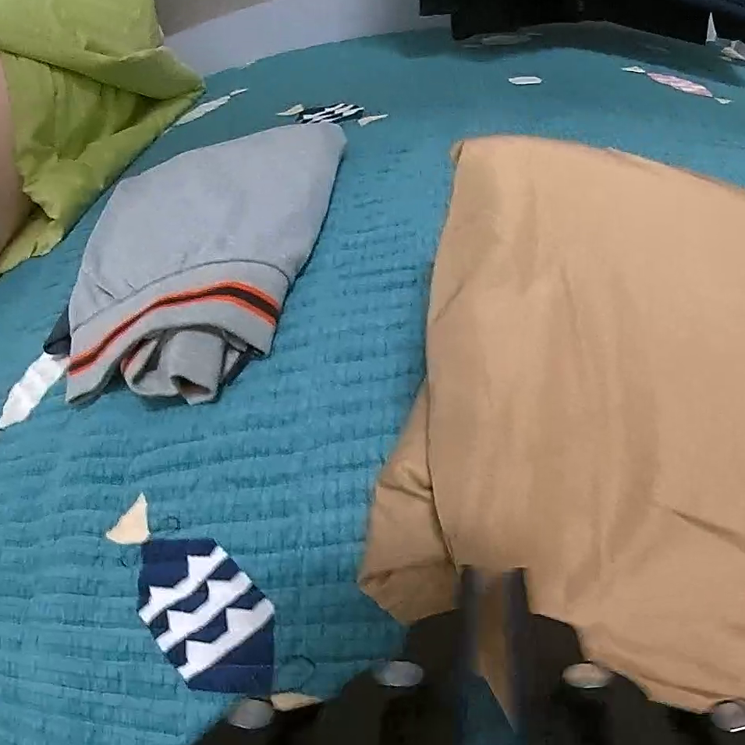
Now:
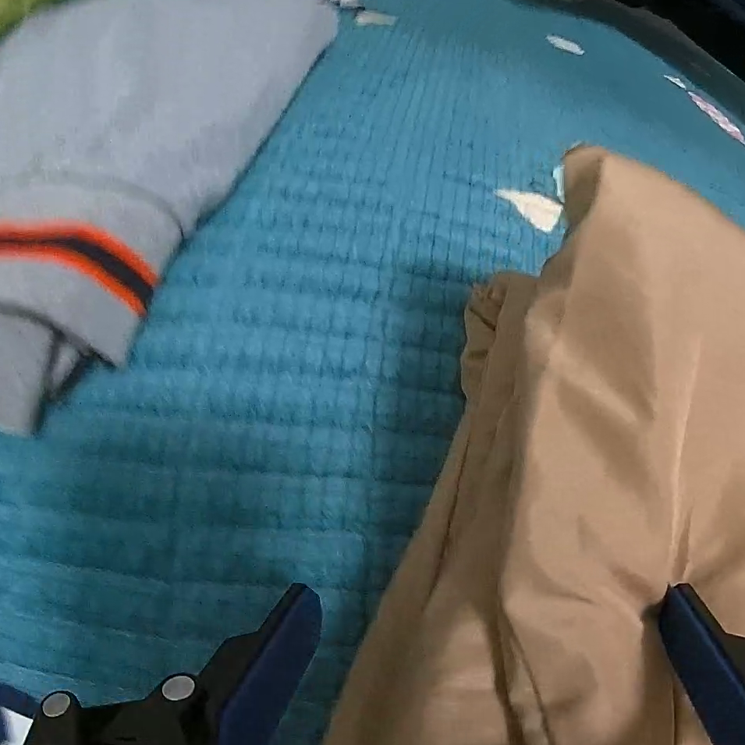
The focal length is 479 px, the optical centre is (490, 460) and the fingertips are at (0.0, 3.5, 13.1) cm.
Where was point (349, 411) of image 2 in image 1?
[407, 341]
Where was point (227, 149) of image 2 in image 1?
[301, 227]
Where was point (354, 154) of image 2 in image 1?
[383, 210]
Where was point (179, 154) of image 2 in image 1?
[271, 236]
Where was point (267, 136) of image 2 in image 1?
[324, 217]
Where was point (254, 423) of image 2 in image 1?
[351, 361]
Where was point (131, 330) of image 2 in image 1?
[270, 334]
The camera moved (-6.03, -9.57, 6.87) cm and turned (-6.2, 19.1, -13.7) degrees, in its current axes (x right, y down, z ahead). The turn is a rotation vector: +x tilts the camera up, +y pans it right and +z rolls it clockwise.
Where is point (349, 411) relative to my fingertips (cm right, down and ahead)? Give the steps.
In image 1: (407, 341)
Lens distortion: small
With the camera's turn undone = (407, 341) rotated by (6.2, -19.1, 13.7) degrees = (264, 227)
Shift in y = 227 - 411 = -184 px
Pixels from centre = 227 - 460 = -233 px
Depth = (focal length · move down - pixels from centre · move ahead) / shift = (479 · (-9.57) - (-233) · 6.87) / (-184) = (-4584.03 - (-1600.71)) / (-184) = -2983.32 / (-184) = 16.2 cm
Right of the camera = (x - centre x) · depth / focal length = (349 - 490) · 16.2 / 479 = -4.8 cm
Down from the camera = (y - centre y) · depth / focal length = (411 - 460) · 16.2 / 479 = -1.7 cm
Offset = (right, down, depth) - fingertips = (-4.8, -1.7, 16.2) - (0.0, 3.5, 13.1) = (-4.8, -5.2, 3.1) cm
Between the fingers? no
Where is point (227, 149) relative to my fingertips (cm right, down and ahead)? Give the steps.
In image 1: (301, 227)
Lens distortion: large, but it has little effect on this depth
With the camera's turn undone = (301, 227) rotated by (6.2, -19.1, 13.7) degrees = (149, 28)
Shift in y = 28 - 149 = -121 px
Pixels from centre = 28 - 460 = -432 px
Depth = (focal length · move down - pixels from centre · move ahead) / shift = (479 · (-9.57) - (-432) · 6.87) / (-121) = (-4584.03 - (-2967.84)) / (-121) = -1616.19 / (-121) = 13.4 cm
Right of the camera ≈ -10.1 cm
Down from the camera ≈ -12.0 cm
Offset = (right, down, depth) - fingertips = (-10.1, -12.0, 13.4) - (0.0, 3.5, 13.1) = (-10.1, -15.5, 0.3) cm
Between the fingers? no
